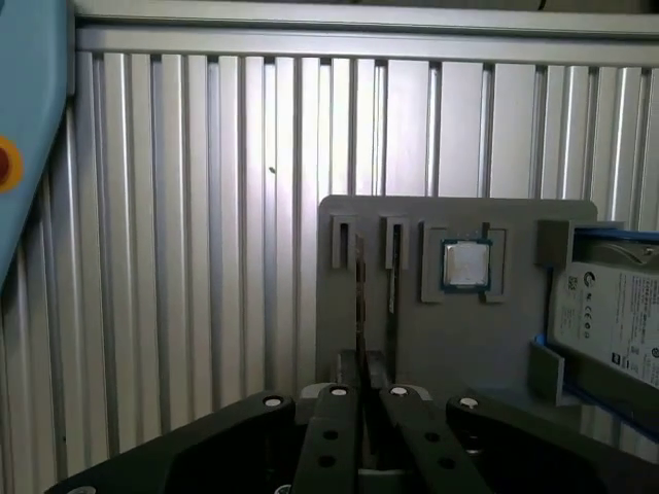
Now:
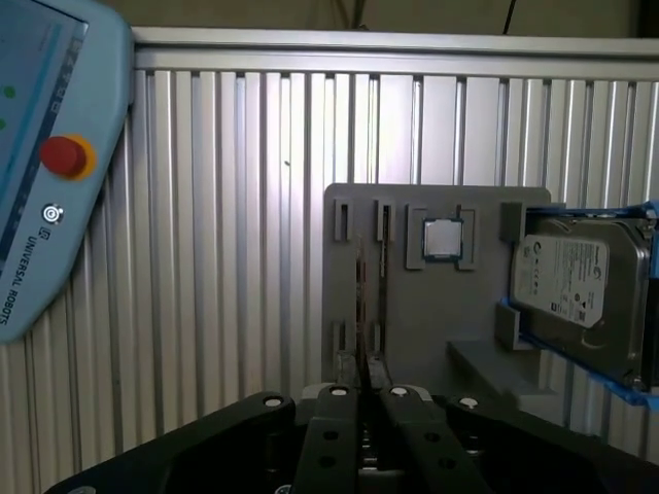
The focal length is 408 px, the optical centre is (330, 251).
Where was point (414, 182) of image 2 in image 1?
[430, 194]
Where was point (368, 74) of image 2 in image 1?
[373, 59]
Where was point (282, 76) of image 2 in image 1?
[266, 61]
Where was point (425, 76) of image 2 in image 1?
[444, 62]
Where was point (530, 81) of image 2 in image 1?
[573, 69]
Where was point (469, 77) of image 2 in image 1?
[497, 64]
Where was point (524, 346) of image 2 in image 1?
[569, 401]
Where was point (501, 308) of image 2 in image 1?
[537, 349]
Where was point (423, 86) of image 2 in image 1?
[441, 75]
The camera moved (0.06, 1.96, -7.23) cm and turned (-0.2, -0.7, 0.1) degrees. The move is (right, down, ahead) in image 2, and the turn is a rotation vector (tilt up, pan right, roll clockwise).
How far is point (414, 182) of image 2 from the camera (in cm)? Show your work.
In image 1: (430, 194)
Lens distortion: small
Corrected for the turn = (430, 194) rotated by (0.2, 0.7, -0.1) degrees = (435, 192)
Parallax in x = 435 - 414 = 21 px
Pixels from centre = 435 - 330 = 105 px
Depth = (focal length × move right - pixels from centre × move ahead) / parallax = (408 × 0.06 - 105 × (-7.23)) / 21 = (24.48 - (-759.15)) / 21 = 783.63 / 21 = 37.3 cm
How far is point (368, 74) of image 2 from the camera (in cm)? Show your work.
In image 1: (373, 59)
Lens distortion: small
Corrected for the turn = (373, 59) rotated by (0.2, 0.7, -0.1) degrees = (378, 57)
Parallax in y = 57 - 74 = -17 px
Pixels from centre = 57 - 251 = -194 px
Depth = (focal length × move down - pixels from centre × move ahead) / parallax = (408 × 1.96 - (-194) × (-7.23)) / (-17) = (799.68 - 1402.62) / (-17) = -602.94 / (-17) = 35.5 cm
